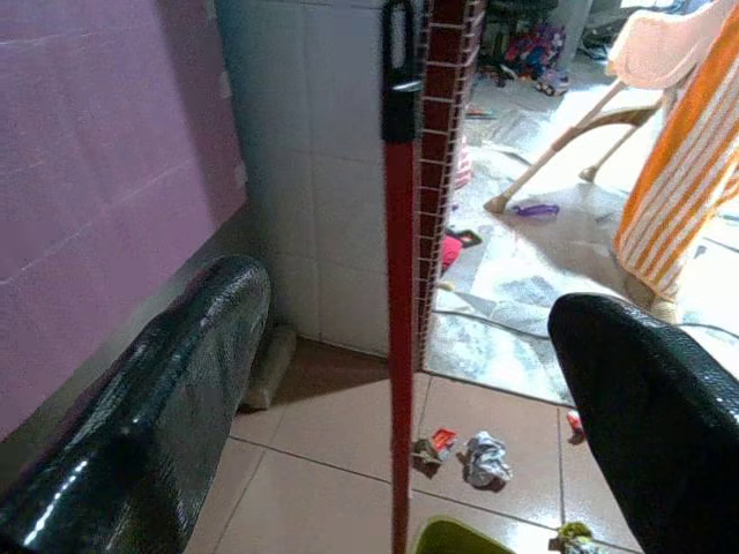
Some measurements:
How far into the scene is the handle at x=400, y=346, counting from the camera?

It's 391 mm away.

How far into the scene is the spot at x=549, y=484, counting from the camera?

It's 919 mm away.

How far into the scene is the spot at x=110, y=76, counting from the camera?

It's 487 mm away.

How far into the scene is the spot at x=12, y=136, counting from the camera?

It's 398 mm away.

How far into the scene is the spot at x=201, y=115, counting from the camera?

It's 650 mm away.

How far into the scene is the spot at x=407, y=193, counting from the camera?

It's 302 mm away.

